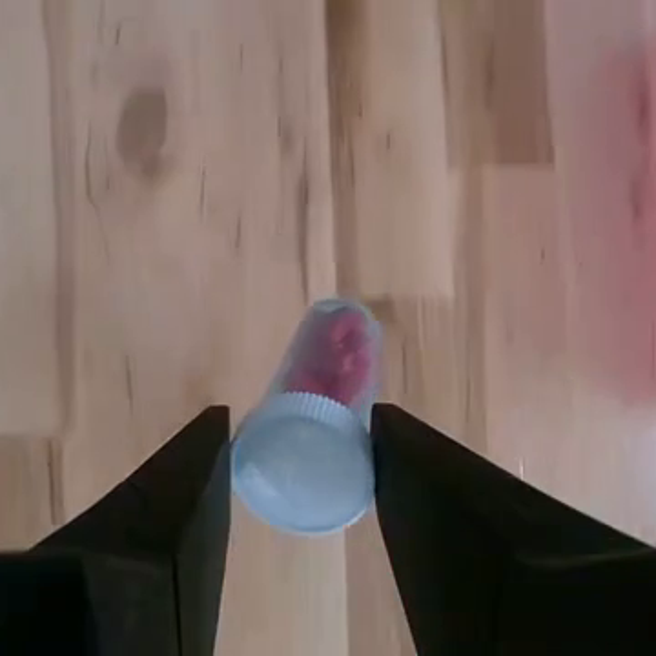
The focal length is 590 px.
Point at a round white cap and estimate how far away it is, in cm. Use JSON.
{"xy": [303, 461], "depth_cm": 10.3}
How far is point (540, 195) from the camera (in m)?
0.218
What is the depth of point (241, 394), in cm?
19.5
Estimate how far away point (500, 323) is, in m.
0.211
